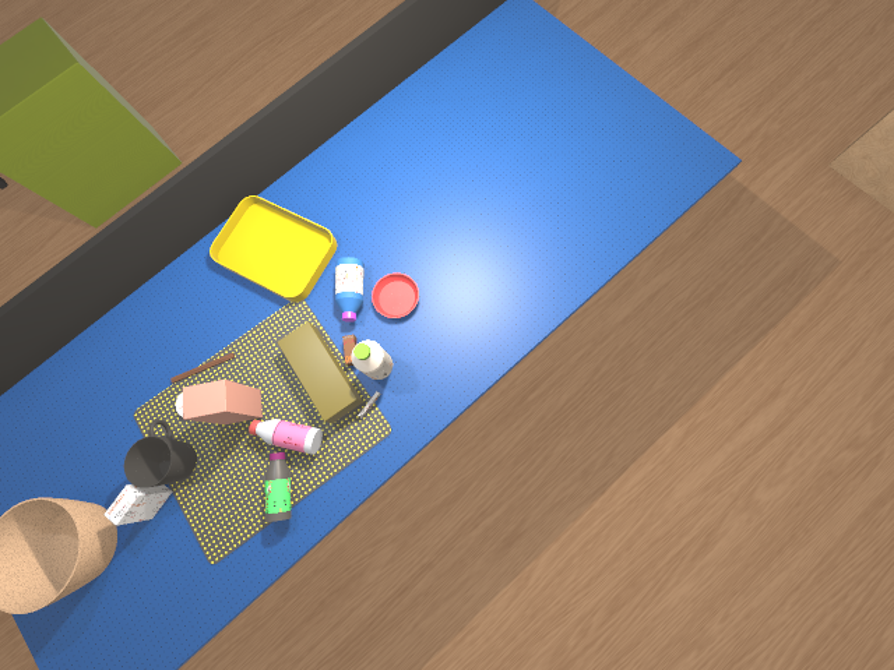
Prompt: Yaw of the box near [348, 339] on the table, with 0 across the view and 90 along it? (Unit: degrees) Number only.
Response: 81

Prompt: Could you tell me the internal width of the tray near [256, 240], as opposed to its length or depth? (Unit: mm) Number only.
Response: 176

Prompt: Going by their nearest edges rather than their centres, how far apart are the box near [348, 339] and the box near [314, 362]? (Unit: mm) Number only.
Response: 13

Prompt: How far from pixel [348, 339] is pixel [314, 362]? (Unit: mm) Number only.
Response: 84

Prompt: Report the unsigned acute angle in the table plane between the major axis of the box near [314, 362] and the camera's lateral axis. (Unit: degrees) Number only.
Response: 56

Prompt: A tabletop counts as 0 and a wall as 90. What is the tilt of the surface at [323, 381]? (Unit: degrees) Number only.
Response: 0

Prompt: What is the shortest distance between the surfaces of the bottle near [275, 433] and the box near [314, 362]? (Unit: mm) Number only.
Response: 20

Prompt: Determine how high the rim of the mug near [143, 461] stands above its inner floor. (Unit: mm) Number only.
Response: 88

